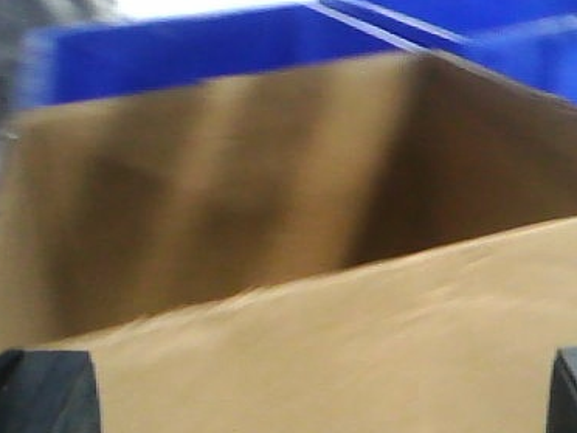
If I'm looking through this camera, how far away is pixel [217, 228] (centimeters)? 58.3 centimeters
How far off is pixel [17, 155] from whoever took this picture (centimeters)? 47.0 centimeters
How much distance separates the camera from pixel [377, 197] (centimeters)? 62.0 centimeters
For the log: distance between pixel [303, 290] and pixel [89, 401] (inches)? 6.1 inches
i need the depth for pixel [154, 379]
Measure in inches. 9.6 inches
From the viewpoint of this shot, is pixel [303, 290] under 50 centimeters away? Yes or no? Yes
